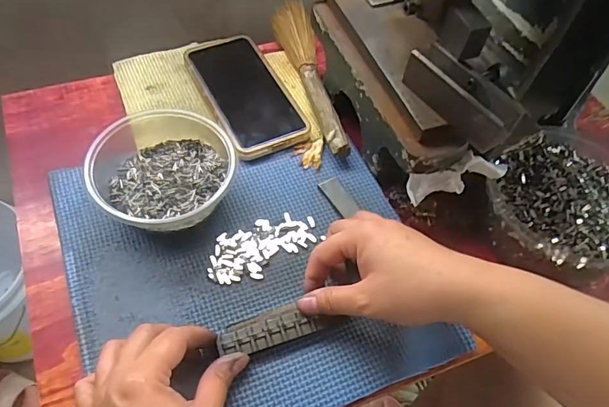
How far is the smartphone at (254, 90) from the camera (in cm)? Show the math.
Edge pixels: (215, 40), (279, 150)
Actual span across the view: about 12.7 cm
Apparent span = sqrt((279 - 215)^2 + (150 - 40)^2) = 127 px
Focal length: about 440 px
Distance = focal length * actual span / apparent span = 440 * 12.7 / 127 = 44.0 cm
